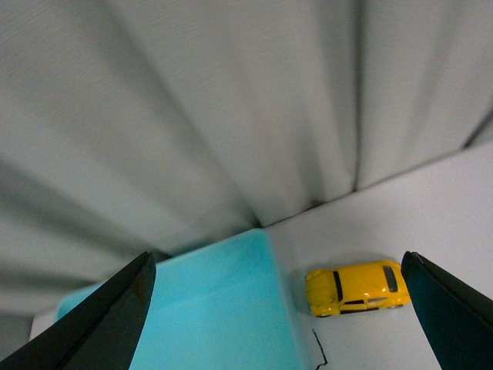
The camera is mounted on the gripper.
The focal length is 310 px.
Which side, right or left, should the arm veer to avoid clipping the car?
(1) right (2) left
2

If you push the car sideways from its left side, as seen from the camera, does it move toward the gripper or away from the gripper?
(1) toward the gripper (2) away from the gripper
2

